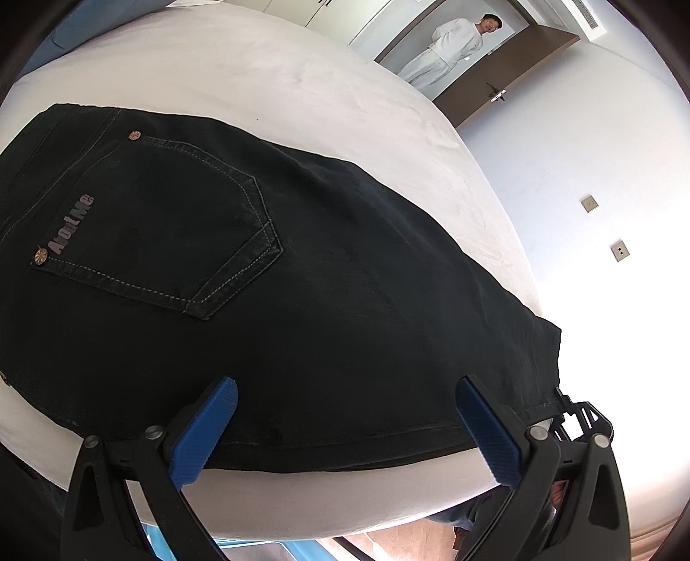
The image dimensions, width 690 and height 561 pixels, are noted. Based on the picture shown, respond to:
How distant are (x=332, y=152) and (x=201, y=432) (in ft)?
0.930

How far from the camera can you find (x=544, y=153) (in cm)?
120.9

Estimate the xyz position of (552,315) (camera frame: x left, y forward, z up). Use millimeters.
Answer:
(-1088, 1084, -102)

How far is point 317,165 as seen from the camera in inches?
8.10

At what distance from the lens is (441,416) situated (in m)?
0.173

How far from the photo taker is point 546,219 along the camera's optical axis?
3.877 feet

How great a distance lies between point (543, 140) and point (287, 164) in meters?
2.014

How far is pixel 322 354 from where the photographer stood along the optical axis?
0.143 metres

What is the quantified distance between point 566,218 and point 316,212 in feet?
5.189

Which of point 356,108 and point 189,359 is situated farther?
point 356,108

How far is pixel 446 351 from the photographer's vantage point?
20.5 cm

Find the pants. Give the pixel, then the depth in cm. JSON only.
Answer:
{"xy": [301, 294], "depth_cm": 15.2}

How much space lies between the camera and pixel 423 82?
92.17 inches

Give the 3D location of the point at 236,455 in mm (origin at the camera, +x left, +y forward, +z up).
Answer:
(49, 96, -72)

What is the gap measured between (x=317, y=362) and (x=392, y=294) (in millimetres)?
86

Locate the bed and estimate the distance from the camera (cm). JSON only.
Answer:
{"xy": [268, 77], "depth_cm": 28.3}

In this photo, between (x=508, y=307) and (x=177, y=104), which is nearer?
(x=177, y=104)

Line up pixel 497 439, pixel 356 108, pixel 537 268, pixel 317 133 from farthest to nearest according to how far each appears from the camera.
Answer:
pixel 537 268 > pixel 356 108 > pixel 317 133 > pixel 497 439

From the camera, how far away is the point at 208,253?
127 mm
